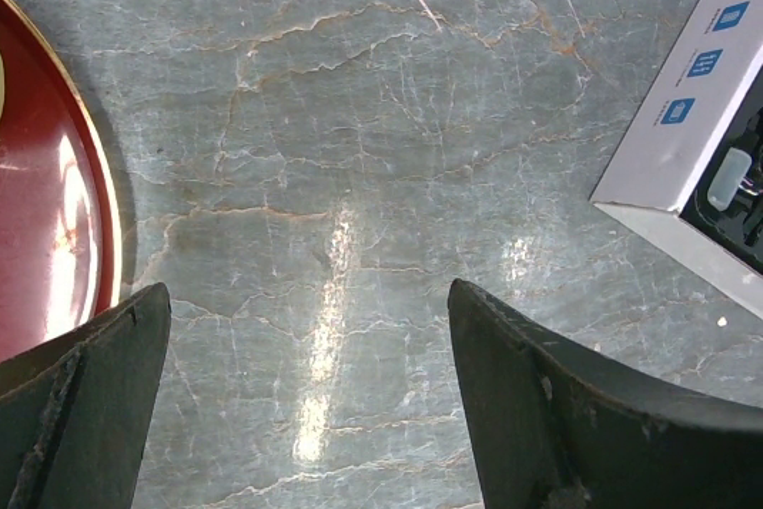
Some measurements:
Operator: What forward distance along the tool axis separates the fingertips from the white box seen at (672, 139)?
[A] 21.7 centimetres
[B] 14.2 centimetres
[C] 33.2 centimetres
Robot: [B] 14.2 centimetres
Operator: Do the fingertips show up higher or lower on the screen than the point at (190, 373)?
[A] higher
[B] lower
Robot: [A] higher
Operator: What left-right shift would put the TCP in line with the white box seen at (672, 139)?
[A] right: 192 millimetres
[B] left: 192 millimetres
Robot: [A] right: 192 millimetres
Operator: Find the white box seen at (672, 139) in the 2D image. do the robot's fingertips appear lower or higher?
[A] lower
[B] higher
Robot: [A] lower
